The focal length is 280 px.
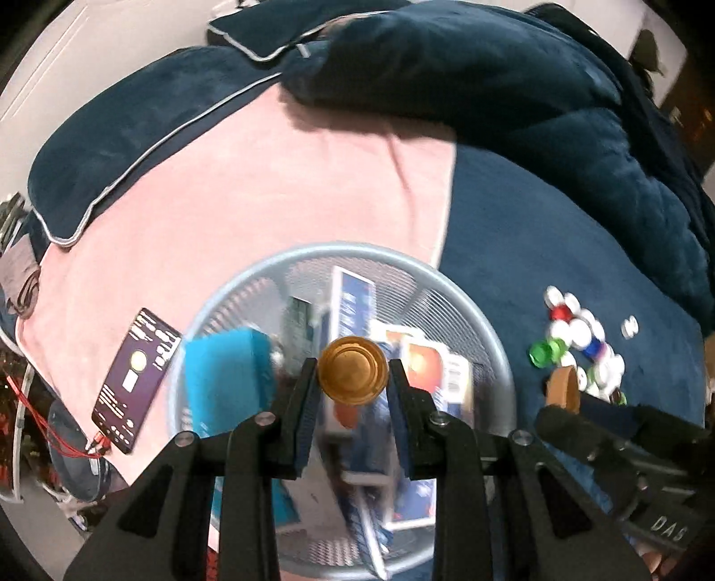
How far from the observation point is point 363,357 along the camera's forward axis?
0.112 m

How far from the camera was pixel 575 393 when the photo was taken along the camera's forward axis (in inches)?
4.50

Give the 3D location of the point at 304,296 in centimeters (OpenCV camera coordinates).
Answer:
(-4.2, -0.1, 22.1)

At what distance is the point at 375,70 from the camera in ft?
0.907

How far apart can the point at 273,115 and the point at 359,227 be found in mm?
330

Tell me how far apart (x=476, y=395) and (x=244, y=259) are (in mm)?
263

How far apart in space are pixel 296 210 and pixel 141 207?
0.234 metres

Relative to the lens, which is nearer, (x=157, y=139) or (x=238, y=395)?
(x=238, y=395)

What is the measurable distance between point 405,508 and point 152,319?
0.950 ft

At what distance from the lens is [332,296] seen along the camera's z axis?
0.202 metres

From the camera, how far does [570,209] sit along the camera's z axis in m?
0.406

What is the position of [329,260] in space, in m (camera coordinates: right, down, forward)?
(-0.022, -0.030, 0.215)

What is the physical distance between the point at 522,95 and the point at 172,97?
64.5 cm

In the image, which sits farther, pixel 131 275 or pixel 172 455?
pixel 131 275

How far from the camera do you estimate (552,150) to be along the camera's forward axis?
1.203 feet

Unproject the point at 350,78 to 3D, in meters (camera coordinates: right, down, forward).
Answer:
(-0.009, -0.308, 0.296)

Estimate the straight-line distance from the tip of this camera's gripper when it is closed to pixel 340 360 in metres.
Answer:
0.022

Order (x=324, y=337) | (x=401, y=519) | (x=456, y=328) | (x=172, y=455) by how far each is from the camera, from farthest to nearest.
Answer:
(x=456, y=328) > (x=324, y=337) > (x=401, y=519) > (x=172, y=455)

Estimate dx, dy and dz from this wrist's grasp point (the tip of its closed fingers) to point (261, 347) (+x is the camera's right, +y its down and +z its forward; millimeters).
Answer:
(-60, -4, 32)

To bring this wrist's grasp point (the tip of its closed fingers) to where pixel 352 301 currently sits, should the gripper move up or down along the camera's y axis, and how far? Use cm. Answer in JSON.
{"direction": "up", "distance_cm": 3.2}

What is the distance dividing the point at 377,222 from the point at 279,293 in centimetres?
17.1

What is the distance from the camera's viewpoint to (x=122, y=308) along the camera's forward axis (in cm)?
23.0

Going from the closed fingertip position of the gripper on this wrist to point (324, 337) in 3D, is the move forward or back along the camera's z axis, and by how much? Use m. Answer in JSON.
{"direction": "forward", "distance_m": 0.057}

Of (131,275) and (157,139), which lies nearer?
(131,275)

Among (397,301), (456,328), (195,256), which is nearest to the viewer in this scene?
(456,328)

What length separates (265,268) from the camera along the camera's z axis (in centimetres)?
20.0

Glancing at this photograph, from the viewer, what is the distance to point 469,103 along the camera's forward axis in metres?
0.329
